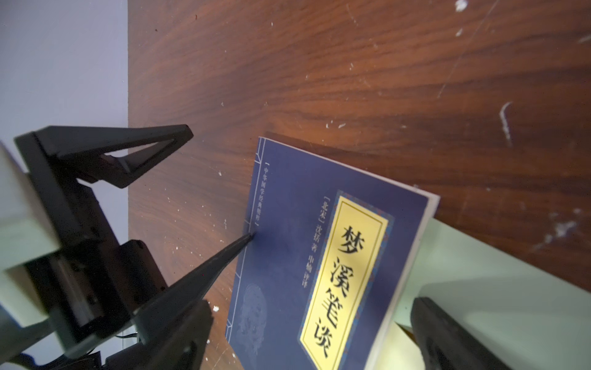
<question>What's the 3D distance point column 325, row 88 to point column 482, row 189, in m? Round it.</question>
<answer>0.10m</answer>
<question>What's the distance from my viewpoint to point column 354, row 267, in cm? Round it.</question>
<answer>12cm</answer>
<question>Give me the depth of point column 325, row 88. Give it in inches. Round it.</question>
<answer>5in</answer>
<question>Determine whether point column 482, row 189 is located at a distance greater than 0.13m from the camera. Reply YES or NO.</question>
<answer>NO</answer>
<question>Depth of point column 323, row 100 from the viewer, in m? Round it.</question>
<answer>0.14m</answer>
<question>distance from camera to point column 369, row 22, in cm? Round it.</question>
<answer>12cm</answer>
